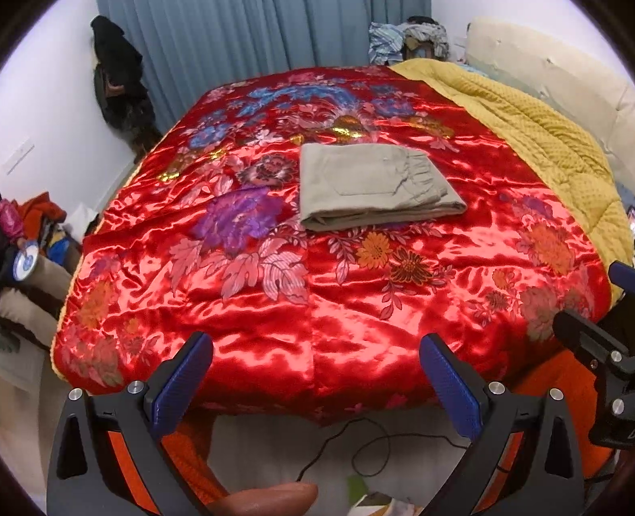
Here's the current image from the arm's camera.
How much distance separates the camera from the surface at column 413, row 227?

Maybe 371 millimeters.

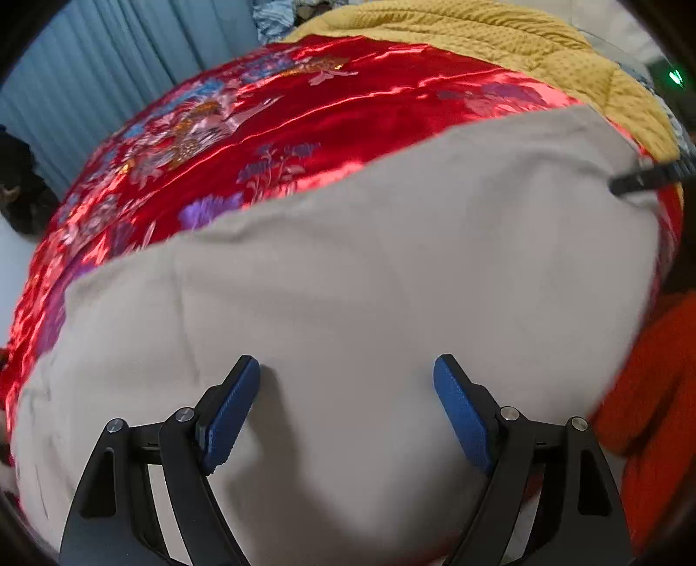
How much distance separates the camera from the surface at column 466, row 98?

Maybe 231 millimeters.

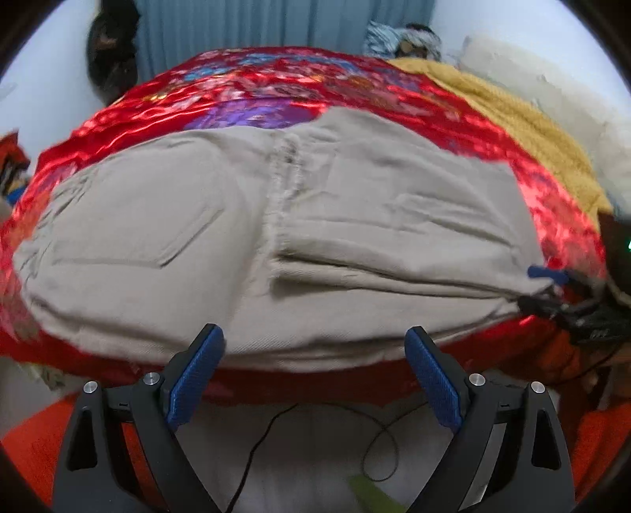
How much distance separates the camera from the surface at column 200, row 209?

Maybe 144 millimeters.

